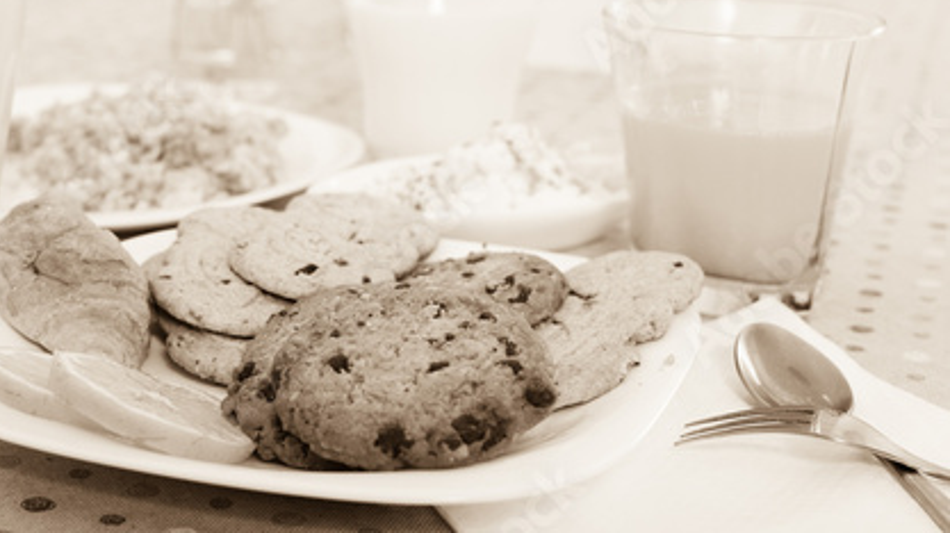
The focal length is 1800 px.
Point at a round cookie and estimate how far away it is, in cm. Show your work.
Pixel: (411, 379)
Endpoints: (272, 381), (550, 374)
Size in pixels = sqrt((550 - 272)^2 + (381 - 374)^2) = 278 px
True size ≈ 7.8 cm
Depth = focal length * true size / size in pixels = 1800 * 7.8 / 278 = 50.5 cm
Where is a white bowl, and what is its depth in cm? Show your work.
Pixel: (497, 219)
Endpoints: (313, 185), (616, 224)
Size in pixels = sqrt((616 - 313)^2 + (224 - 185)^2) = 305 px
True size ≈ 11.9 cm
Depth = focal length * true size / size in pixels = 1800 * 11.9 / 305 = 70.2 cm
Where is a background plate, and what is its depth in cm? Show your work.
Pixel: (297, 149)
Endpoints: (1, 185), (361, 158)
Size in pixels = sqrt((361 - 1)^2 + (185 - 158)^2) = 361 px
True size ≈ 16.4 cm
Depth = focal length * true size / size in pixels = 1800 * 16.4 / 361 = 81.8 cm
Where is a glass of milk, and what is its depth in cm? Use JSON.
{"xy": [736, 130], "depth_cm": 67.8}
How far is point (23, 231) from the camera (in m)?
0.610
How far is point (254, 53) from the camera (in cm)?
97.7
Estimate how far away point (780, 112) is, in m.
0.678
